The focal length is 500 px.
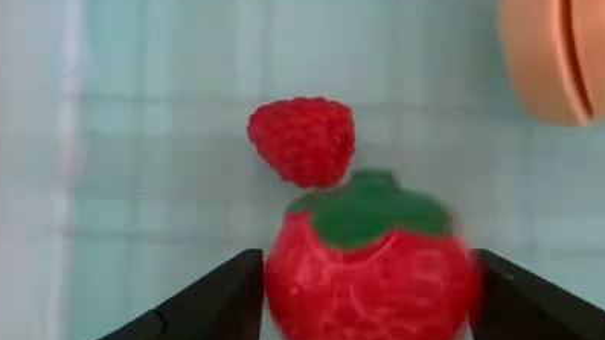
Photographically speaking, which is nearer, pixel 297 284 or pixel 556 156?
pixel 297 284

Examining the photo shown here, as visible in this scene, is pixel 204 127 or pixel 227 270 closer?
pixel 227 270

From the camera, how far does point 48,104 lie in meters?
0.144

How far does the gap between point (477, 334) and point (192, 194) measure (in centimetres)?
8.2

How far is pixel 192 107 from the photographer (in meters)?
0.141

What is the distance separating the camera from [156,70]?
144 mm

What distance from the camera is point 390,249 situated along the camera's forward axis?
85mm

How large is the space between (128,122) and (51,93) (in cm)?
2.5

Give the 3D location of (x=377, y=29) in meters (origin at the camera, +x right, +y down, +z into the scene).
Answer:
(0.021, -0.040, 0.141)

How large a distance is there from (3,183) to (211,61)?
68mm

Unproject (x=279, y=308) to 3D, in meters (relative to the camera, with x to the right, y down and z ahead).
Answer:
(-0.004, 0.026, 0.093)

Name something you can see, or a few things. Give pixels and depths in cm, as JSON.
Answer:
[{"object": "small raspberry", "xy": [302, 141], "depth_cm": 11.6}, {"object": "red strawberry", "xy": [368, 307], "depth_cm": 8.4}]

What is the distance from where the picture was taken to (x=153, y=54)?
5.69 inches

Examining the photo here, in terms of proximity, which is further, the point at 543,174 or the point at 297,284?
the point at 543,174

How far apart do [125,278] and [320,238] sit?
2.80 inches

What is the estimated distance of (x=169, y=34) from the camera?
145 millimetres

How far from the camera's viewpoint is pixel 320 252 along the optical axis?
88 millimetres

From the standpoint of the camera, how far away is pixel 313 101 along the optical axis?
12.1 cm
